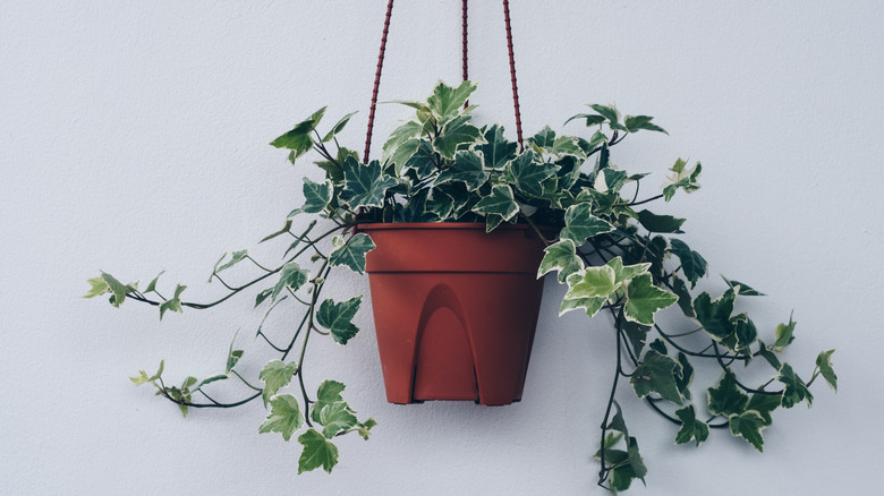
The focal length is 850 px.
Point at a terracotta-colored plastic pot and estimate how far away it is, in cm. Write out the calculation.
Position in the image: (455, 309)
Edge pixels: (441, 223), (468, 398)
Apparent span = sqrt((468 - 441)**2 + (398 - 223)**2) = 177 px
Real span ~ 14.6 cm
Depth = focal length * real span / apparent span = 850 * 14.6 / 177 = 70.1 cm
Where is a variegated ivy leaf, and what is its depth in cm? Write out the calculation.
Position in the image: (365, 184)
Edge pixels: (343, 165), (383, 199)
Apparent span = sqrt((383 - 343)**2 + (199 - 165)**2) = 52 px
Real span ~ 4.3 cm
Depth = focal length * real span / apparent span = 850 * 4.3 / 52 = 70.3 cm
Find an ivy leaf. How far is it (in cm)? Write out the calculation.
Position in the image: (657, 377)
Edge pixels: (640, 362), (682, 401)
Apparent span = sqrt((682 - 640)**2 + (401 - 362)**2) = 57 px
Real span ~ 5.0 cm
Depth = focal length * real span / apparent span = 850 * 5.0 / 57 = 74.6 cm
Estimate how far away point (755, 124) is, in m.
0.84
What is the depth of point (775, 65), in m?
0.84
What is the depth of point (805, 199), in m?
0.84
